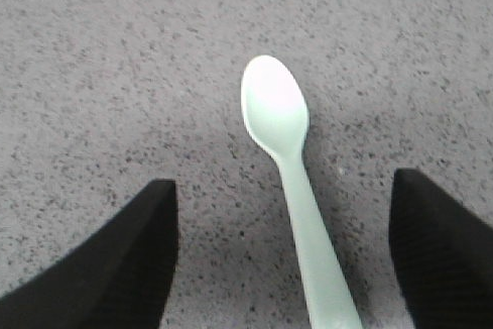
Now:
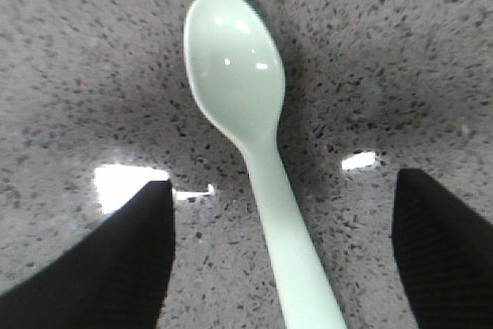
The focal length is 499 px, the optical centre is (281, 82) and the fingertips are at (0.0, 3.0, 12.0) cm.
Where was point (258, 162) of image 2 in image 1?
[289, 170]
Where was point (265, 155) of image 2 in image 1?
[294, 166]
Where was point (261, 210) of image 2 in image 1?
[290, 208]
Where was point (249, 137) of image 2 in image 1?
[283, 153]
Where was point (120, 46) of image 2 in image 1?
[198, 97]
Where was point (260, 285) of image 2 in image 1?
[288, 278]
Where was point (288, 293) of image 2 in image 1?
[308, 273]
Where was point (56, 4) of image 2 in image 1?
[161, 70]
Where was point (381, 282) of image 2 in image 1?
[385, 281]
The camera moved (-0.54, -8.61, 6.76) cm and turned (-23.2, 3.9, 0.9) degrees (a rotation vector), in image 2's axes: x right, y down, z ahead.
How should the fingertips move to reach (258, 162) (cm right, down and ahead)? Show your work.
In image 1: (289, 170)
Lens distortion: small
Without the rotation = (289, 170) rotated by (23.2, -3.9, -0.9) degrees = (254, -35)
Parallax in y = -35 − 162 = -197 px
Pixels from centre = -35 − 82 = -117 px
Depth = (focal length × move down − pixels from centre × move ahead) / parallax = (499 × (-8.61) − (-117) × 6.76) / (-197) = (-4296.39 − (-790.92)) / (-197) = -3505.47 / (-197) = 17.8 cm
Right of the camera = (x − centre x) × depth / focal length = (258 − 281) × 17.8 / 499 = -0.8 cm
Down from the camera = (y − centre y) × depth / focal length = (162 − 82) × 17.8 / 499 = 2.9 cm
Offset = (right, down, depth) − fingertips = (-0.8, 2.9, 17.8) − (0.0, 3.0, 12.0) = (-0.8, -0.1, 5.8) cm
Would the fingertips close on that exact spot? no
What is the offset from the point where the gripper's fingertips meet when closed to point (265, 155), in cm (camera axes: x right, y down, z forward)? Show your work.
In image 1: (294, 166)
Lens distortion: small
Without the rotation = (294, 166) rotated by (23.2, -3.9, -0.9) degrees = (259, -39)
Parallax in y = -39 − 155 = -194 px
Pixels from centre = -39 − 82 = -121 px
Depth = (focal length × move down − pixels from centre × move ahead) / parallax = (499 × (-8.61) − (-121) × 6.76) / (-194) = (-4296.39 − (-817.96)) / (-194) = -3478.43 / (-194) = 17.9 cm
Right of the camera = (x − centre x) × depth / focal length = (265 − 281) × 17.9 / 499 = -0.6 cm
Down from the camera = (y − centre y) × depth / focal length = (155 − 82) × 17.9 / 499 = 2.6 cm
Offset = (right, down, depth) − fingertips = (-0.6, 2.6, 17.9) − (0.0, 3.0, 12.0) = (-0.6, -0.4, 5.9) cm
Would the fingertips close on that exact spot? no
